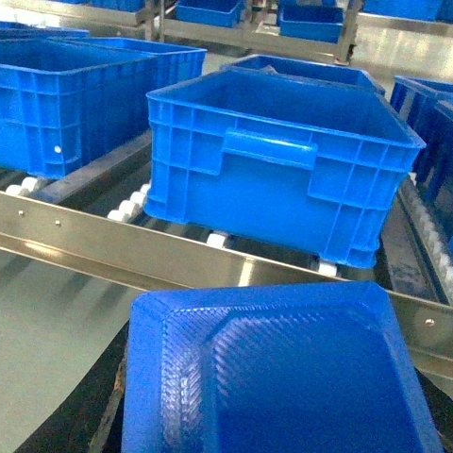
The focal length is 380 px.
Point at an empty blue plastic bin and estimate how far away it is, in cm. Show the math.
Pixel: (277, 169)
Opposite edges: (149, 117), (401, 180)
Size in the image = √((401 - 149)² + (180 - 117)²) = 260 px
Real size ≈ 29.7 cm
Depth = focal length · real size / size in the image = 380 · 29.7 / 260 = 43.4 cm
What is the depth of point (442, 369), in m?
0.440
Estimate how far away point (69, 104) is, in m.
0.554
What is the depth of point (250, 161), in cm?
44.7
